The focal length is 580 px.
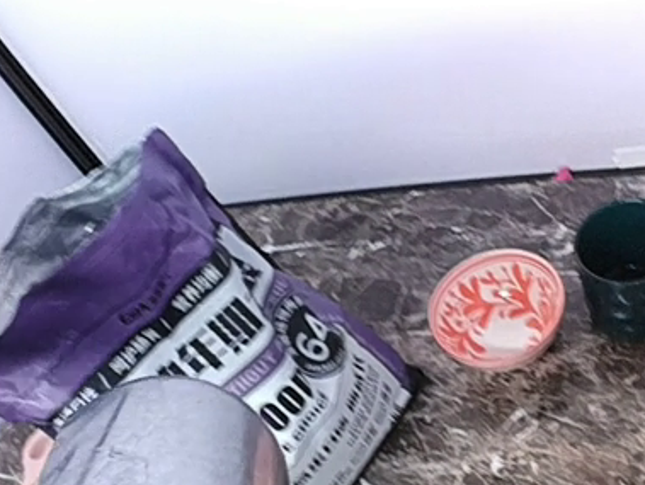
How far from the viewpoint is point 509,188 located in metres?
0.630

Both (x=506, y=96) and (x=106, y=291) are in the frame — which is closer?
(x=106, y=291)

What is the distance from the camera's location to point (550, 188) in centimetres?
60.0

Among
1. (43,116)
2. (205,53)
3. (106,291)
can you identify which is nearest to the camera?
(106,291)

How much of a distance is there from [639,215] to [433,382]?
0.228 m

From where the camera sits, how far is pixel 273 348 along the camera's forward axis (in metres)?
0.339

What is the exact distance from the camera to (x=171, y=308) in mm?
322

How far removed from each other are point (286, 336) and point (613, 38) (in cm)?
41.6

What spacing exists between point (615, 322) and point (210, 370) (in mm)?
312

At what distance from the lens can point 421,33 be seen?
1.898 ft

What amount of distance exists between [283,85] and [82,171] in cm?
46.7

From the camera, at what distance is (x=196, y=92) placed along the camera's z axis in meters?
0.767

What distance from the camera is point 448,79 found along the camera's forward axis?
607mm

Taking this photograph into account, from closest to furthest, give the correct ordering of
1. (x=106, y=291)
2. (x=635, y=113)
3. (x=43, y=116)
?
(x=106, y=291) → (x=635, y=113) → (x=43, y=116)

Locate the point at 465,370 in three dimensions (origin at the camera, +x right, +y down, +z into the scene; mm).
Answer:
(126, 111, 495)

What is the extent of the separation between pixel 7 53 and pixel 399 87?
0.642m

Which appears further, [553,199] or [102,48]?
[102,48]

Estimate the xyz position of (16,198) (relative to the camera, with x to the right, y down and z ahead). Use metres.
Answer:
(-0.502, -0.076, 0.867)

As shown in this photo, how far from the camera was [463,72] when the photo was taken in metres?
0.594

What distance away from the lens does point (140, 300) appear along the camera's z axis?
310 mm

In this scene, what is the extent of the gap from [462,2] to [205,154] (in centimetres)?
46.4

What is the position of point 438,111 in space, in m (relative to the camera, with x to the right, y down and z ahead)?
(0.132, -0.149, 0.647)

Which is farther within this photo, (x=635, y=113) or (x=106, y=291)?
(x=635, y=113)
